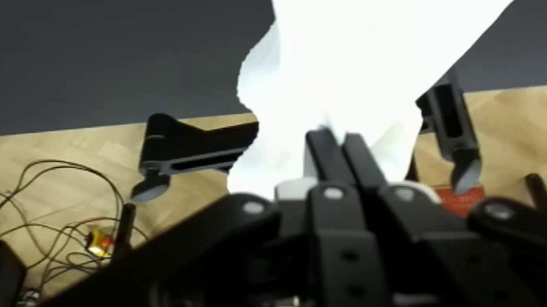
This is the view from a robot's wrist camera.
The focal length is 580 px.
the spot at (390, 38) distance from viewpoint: 0.187 metres
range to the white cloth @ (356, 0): 0.183 metres
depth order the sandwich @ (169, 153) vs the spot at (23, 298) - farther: Not in this picture
